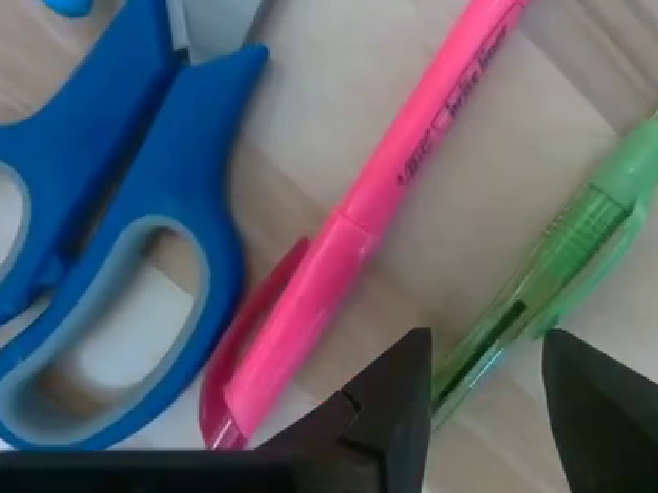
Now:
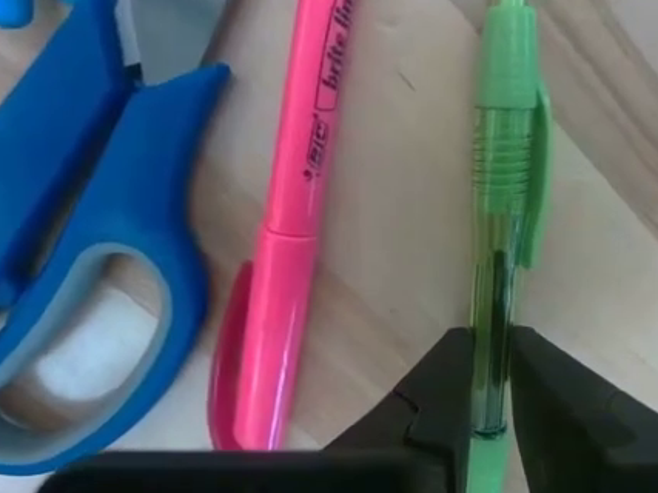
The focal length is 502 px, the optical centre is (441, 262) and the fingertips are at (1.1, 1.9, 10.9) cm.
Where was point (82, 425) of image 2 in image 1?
[112, 410]
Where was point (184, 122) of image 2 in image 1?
[226, 100]
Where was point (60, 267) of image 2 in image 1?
[106, 241]
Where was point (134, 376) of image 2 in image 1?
[169, 354]
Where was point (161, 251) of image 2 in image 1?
[201, 228]
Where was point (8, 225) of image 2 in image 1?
[60, 202]
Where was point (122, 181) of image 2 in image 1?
[167, 156]
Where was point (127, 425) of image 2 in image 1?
[154, 412]
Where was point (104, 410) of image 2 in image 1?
[134, 394]
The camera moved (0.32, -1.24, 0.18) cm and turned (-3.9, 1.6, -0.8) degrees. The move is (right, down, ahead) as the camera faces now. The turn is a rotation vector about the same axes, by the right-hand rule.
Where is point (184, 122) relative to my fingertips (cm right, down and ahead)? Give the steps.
In image 1: (226, 100)
Lens distortion: small
With the camera's turn undone = (226, 100) rotated by (3.9, -1.6, 0.8) degrees = (206, 56)
Disparity in y = 56 - 122 = -66 px
Pixels from centre = 56 - 262 = -206 px
Depth = (focal length * move down - pixels from centre * move ahead) / disparity = (502 * (-1.24) - (-206) * 0.18) / (-66) = (-622.48 - (-37.08)) / (-66) = -585.4 / (-66) = 8.9 cm
Right of the camera = (x - centre x) * depth / focal length = (184 - 441) * 8.9 / 502 = -4.6 cm
Down from the camera = (y - centre y) * depth / focal length = (122 - 262) * 8.9 / 502 = -2.5 cm
Offset = (right, down, depth) - fingertips = (-4.6, -2.5, 8.9) - (1.1, 1.9, 10.9) = (-5.7, -4.4, -2.0) cm
Is that point where the fingertips would close? no
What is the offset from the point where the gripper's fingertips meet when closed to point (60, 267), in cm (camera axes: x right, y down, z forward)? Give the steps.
In image 1: (106, 241)
Lens distortion: small
With the camera's turn undone = (106, 241) rotated by (3.9, -1.6, 0.8) degrees = (84, 201)
Disparity in y = 201 - 267 = -66 px
Pixels from centre = 201 - 262 = -61 px
Depth = (focal length * move down - pixels from centre * move ahead) / disparity = (502 * (-1.24) - (-61) * 0.18) / (-66) = (-622.48 - (-10.98)) / (-66) = -611.5 / (-66) = 9.3 cm
Right of the camera = (x - centre x) * depth / focal length = (60 - 441) * 9.3 / 502 = -7.1 cm
Down from the camera = (y - centre y) * depth / focal length = (267 - 262) * 9.3 / 502 = 0.1 cm
Offset = (right, down, depth) - fingertips = (-7.1, 0.1, 9.3) - (1.1, 1.9, 10.9) = (-8.2, -1.8, -1.6) cm
Is that point where the fingertips would close? no
